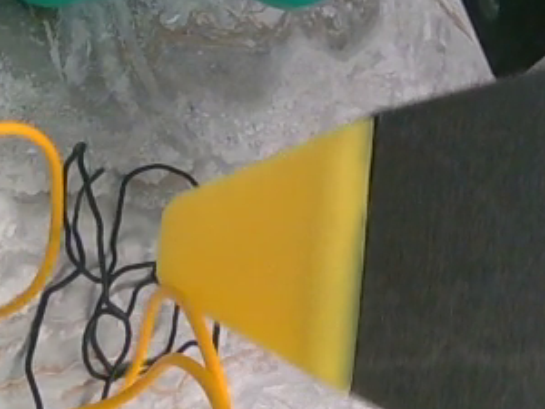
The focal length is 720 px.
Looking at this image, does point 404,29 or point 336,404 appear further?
point 404,29

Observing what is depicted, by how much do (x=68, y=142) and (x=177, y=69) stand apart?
0.216ft

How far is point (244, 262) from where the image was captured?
0.328 ft

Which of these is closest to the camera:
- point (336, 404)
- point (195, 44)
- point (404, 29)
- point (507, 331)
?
point (507, 331)

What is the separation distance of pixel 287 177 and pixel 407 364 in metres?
0.03

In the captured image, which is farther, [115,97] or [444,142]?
[115,97]

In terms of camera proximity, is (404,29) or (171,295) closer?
(171,295)

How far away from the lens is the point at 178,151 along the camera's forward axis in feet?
0.91

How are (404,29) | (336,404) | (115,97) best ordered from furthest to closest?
(404,29) → (336,404) → (115,97)

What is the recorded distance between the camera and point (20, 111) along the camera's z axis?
225 mm

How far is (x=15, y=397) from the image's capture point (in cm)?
20.4

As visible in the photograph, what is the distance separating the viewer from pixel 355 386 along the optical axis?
89 mm

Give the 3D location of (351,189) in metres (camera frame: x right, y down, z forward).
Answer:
(0.010, -0.002, 0.092)

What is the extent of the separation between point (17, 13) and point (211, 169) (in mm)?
96

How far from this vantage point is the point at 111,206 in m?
0.25

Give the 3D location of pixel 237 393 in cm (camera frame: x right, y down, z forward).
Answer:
(-1.4, 7.2, 27.2)

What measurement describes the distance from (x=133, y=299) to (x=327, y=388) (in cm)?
11.2

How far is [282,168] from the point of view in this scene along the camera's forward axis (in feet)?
0.32

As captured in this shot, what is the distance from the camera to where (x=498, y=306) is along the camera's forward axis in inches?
3.48

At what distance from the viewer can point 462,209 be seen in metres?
0.09

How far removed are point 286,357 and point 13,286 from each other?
0.467 feet

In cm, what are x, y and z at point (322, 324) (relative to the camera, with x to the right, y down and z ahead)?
(0.6, 1.5, 9.0)
